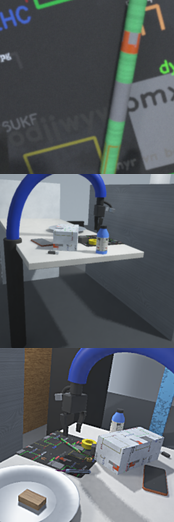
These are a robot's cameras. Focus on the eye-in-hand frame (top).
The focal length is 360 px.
23 centimetres: is the pen at 130,47 farther than that from the camera?
No.
Between the pen at 130,47 and pixel 139,9, what's the distance (cm)?
Just about 1.7 centimetres.
Tell me the distance from the viewpoint to pixel 116,60. Answer in cm.
16.8 centimetres from the camera.
what is distance of pixel 23,80 to the camera
Answer in cm.
The depth is 17.6 centimetres.
Find the depth of pixel 38,24. Answer in cm.
Roughly 16.6 centimetres from the viewpoint.
Can you estimate how far pixel 107,76 is from pixel 116,60 (cm)?
roughly 0.9 centimetres
Pixel 107,76 — depth (cm)?
Pixel 107,76 sits about 17.1 centimetres away.
